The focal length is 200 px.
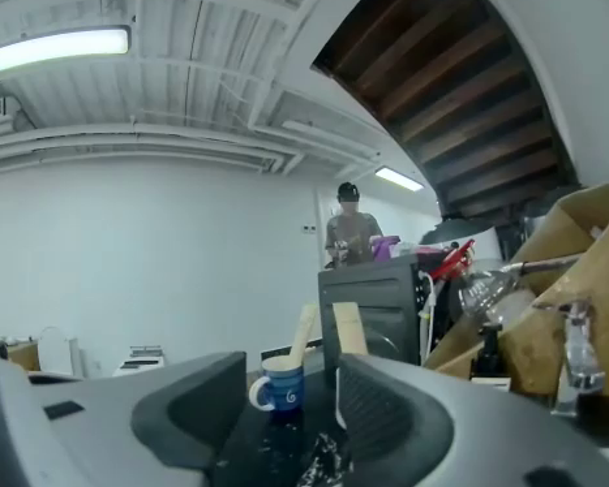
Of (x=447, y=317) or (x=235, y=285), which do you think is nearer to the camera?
(x=447, y=317)

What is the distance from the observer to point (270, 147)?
1.95 metres

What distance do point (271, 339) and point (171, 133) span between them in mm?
2273

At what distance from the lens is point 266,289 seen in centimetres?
204.0

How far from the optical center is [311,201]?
2.63m

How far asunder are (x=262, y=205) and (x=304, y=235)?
24.89 inches

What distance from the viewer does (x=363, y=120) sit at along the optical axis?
1.84 meters

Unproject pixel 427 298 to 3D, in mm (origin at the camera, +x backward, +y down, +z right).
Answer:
(-549, 168, 384)

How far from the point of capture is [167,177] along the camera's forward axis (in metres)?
1.71

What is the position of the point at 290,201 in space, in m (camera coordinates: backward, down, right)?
(-2.447, -0.536, -0.178)

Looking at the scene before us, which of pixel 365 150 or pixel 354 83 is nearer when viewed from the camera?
pixel 354 83

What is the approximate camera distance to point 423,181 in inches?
130.81

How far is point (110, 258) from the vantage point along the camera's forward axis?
128.5 cm

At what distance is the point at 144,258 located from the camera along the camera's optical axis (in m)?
1.46

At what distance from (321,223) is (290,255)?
666 millimetres

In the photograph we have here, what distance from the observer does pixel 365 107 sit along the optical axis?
1.44m

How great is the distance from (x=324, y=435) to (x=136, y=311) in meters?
1.90

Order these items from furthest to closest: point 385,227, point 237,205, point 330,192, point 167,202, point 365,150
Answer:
point 385,227 → point 330,192 → point 365,150 → point 237,205 → point 167,202

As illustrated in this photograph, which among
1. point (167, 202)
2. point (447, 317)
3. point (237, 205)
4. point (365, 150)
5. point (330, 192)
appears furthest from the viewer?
point (330, 192)

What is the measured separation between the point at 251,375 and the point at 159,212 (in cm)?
183.9

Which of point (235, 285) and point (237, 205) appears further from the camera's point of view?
point (237, 205)

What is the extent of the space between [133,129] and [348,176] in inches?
110.50

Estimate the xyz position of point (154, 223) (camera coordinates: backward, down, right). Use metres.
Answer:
(-1.572, -0.209, -1.418)
